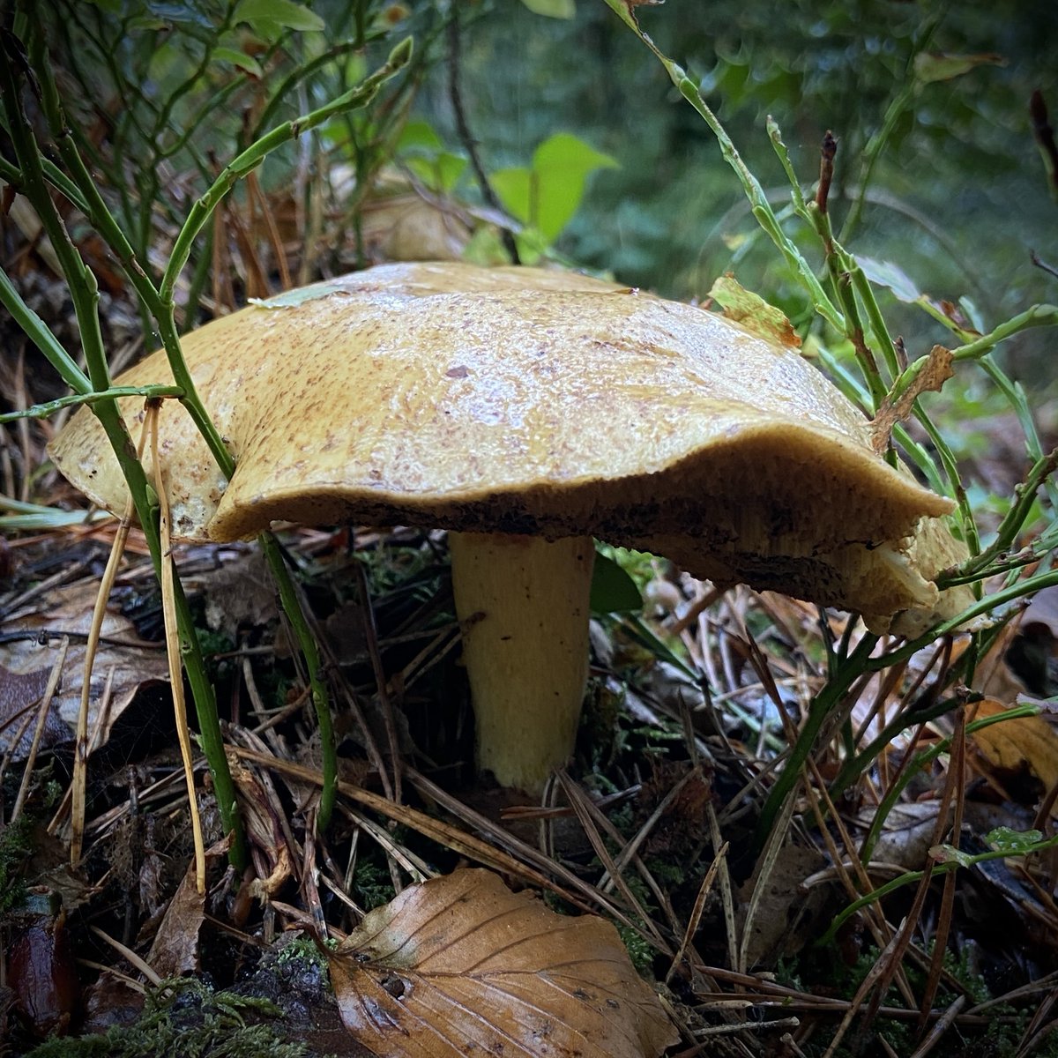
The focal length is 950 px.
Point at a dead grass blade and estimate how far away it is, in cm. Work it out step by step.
Location: (174, 647)
Opposite edges: (148, 402), (199, 889)
Apparent size = √((199 - 148)² + (889 - 402)²) = 490 px
Actual size ≈ 6.0 cm
Depth = focal length · actual size / apparent size = 950 · 6.0 / 490 = 11.6 cm
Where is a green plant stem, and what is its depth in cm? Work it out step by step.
Location: (313, 675)
Opposite edges: (271, 533), (328, 825)
Apparent size = √((328 - 271)² + (825 - 533)²) = 298 px
Actual size ≈ 3.7 cm
Depth = focal length · actual size / apparent size = 950 · 3.7 / 298 = 11.8 cm
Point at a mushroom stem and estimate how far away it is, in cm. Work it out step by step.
Location: (523, 646)
Opposite edges: (518, 536), (529, 790)
Apparent size = √((529 - 518)² + (790 - 536)²) = 254 px
Actual size ≈ 3.9 cm
Depth = focal length · actual size / apparent size = 950 · 3.9 / 254 = 14.6 cm
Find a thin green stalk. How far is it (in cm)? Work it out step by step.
Location: (266, 149)
Opposite edges: (159, 291), (408, 37)
Apparent size = √((408 - 159)² + (291 - 37)²) = 356 px
Actual size ≈ 3.7 cm
Depth = focal length · actual size / apparent size = 950 · 3.7 / 356 = 9.9 cm
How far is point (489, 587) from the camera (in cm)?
14.4
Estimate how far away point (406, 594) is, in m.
0.17
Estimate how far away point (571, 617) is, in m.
0.14
